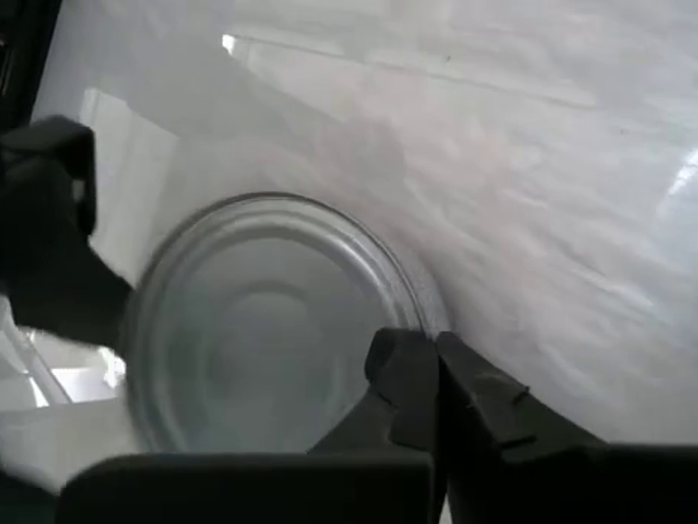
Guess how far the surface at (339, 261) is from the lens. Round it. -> 0.12 m.
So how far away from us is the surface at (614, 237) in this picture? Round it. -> 0.10 m.
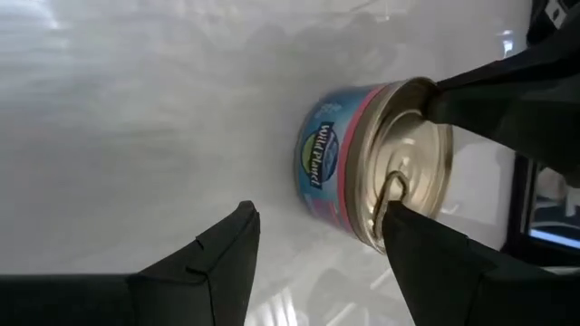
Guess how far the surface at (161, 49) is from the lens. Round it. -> 0.11 m.
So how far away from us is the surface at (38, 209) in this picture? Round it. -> 0.09 m.
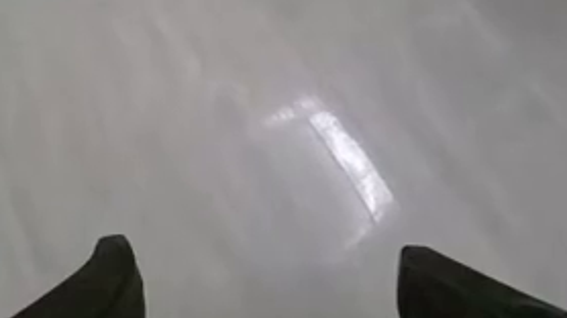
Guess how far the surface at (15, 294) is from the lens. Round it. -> 0.17 m.
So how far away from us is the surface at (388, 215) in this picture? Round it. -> 0.18 m.
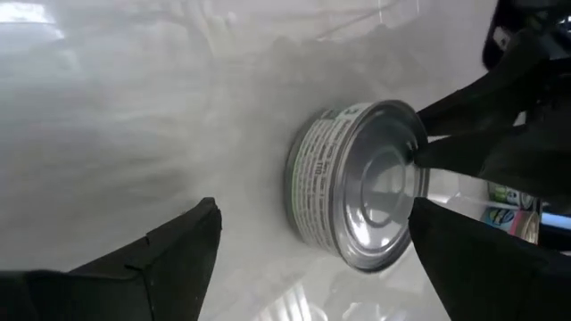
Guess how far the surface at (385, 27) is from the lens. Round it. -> 0.19 m.
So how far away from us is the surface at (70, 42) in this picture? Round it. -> 0.09 m.
